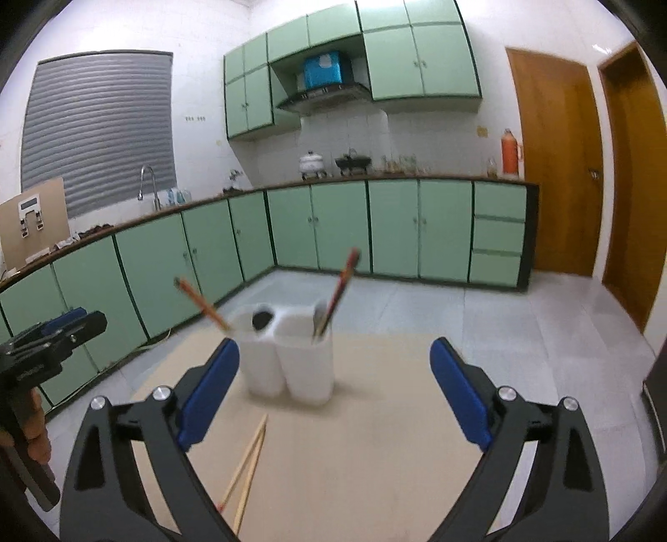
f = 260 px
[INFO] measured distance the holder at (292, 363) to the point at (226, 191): 2.0 meters
